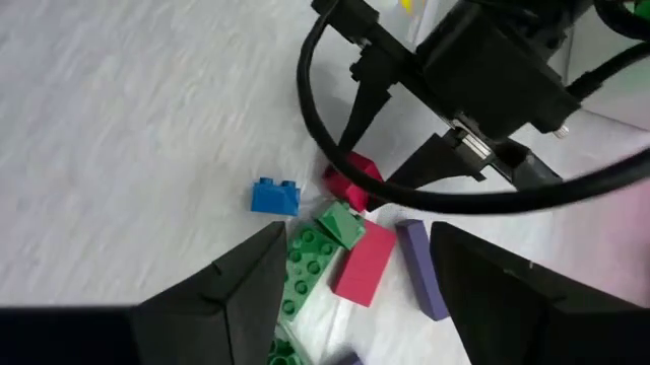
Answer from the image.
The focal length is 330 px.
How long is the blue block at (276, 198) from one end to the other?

approximately 31 mm

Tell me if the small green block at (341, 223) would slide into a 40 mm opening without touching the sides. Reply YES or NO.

YES

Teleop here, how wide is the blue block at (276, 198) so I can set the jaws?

approximately 19 mm

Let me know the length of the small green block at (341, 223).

approximately 32 mm

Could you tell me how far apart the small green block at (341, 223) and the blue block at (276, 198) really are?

approximately 49 mm

